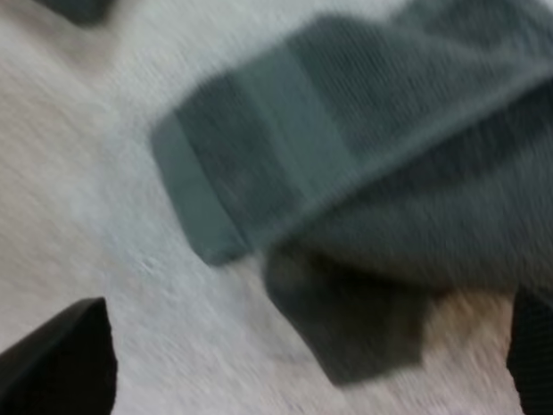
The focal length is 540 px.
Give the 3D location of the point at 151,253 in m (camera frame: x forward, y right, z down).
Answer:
(0.288, -0.066, 0.024)

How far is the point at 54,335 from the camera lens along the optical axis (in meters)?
0.092

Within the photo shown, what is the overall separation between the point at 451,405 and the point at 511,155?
0.106 meters

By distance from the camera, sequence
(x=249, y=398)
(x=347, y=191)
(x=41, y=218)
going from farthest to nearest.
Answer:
(x=41, y=218), (x=249, y=398), (x=347, y=191)

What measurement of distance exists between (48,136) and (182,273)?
0.407 ft

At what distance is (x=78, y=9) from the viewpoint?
0.321m

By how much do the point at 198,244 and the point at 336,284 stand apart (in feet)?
0.245

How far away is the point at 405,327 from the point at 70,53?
9.59 inches

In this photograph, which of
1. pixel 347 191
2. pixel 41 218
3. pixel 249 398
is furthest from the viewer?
pixel 41 218

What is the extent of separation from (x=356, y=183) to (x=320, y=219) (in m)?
0.019

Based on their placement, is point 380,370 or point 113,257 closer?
point 380,370

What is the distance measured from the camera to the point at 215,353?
0.266 meters

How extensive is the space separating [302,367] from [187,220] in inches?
3.60

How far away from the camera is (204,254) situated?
270 millimetres

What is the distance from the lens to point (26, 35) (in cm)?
34.1

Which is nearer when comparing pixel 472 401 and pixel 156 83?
pixel 472 401

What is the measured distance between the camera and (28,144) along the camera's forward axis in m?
0.331

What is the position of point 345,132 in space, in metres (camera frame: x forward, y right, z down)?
(0.198, 0.025, -0.027)

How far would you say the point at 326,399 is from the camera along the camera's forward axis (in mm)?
241

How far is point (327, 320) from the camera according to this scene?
0.799 feet

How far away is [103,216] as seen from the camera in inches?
11.92

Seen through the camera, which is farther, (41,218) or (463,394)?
(41,218)

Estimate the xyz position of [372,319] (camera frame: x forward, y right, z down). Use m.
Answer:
(0.235, 0.042, 0.048)
